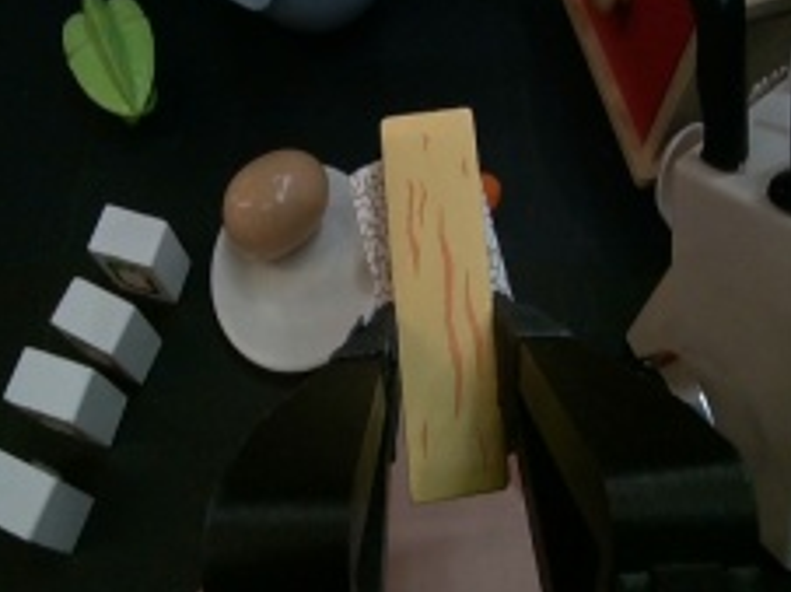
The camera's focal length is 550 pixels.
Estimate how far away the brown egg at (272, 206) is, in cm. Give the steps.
Physical size ≈ 5.2 cm
Edge pixels: (222, 206), (323, 206)
Size in pixels = 323 − 222 = 101 px
Distance = focal length × physical size / size in pixels = 550 × 5.2 / 101 = 28.3 cm
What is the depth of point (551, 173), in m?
0.341
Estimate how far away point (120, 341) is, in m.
0.263
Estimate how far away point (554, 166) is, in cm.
34.4
